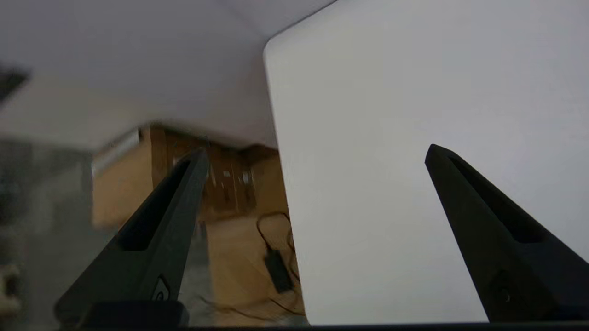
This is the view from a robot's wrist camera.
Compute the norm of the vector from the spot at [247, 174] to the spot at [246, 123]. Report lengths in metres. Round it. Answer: About 0.55 metres.
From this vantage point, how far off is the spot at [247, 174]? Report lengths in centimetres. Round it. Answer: About 159 centimetres.
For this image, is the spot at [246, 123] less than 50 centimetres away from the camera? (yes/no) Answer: No.
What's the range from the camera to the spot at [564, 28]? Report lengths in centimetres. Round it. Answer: About 40 centimetres.
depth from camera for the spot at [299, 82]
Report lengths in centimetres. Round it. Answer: About 61 centimetres.
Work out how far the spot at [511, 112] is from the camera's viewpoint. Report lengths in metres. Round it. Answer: About 0.42 metres.
